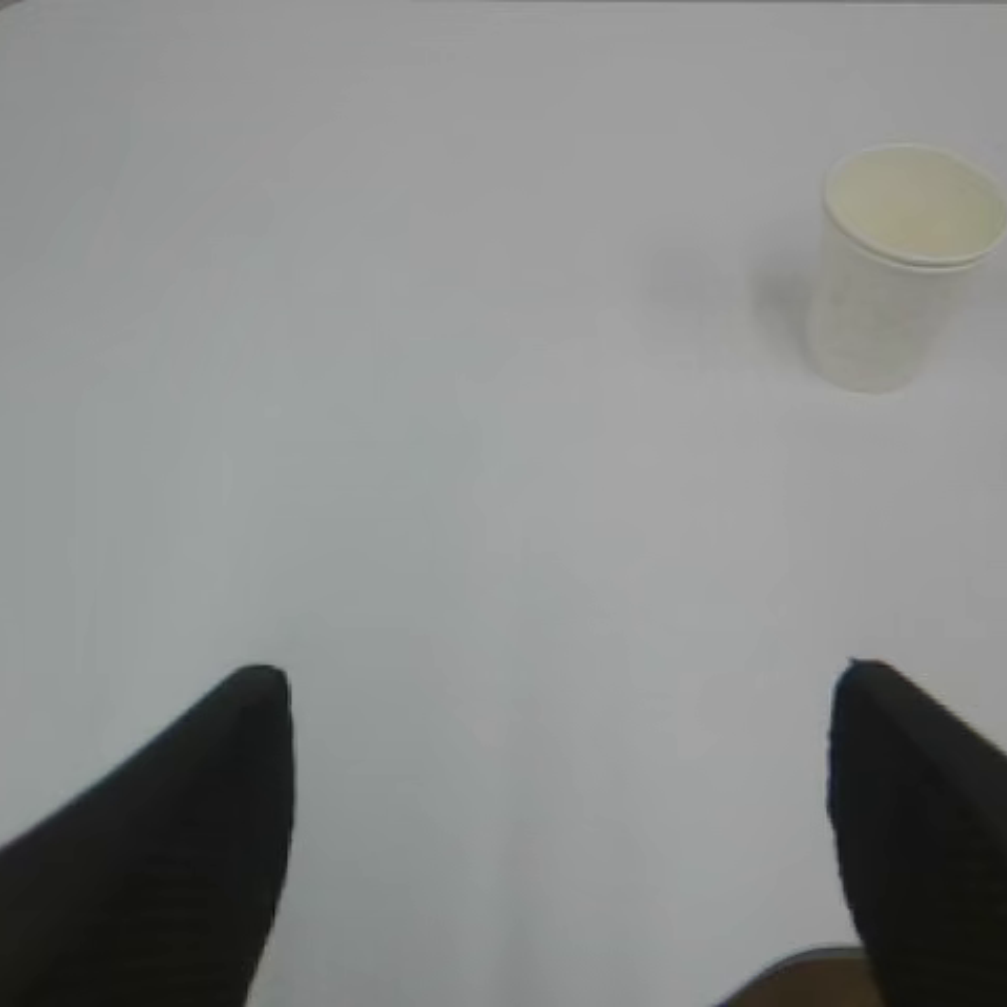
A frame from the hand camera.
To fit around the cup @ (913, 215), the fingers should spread 0.062 meters.
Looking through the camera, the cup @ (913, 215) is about 0.441 meters away.
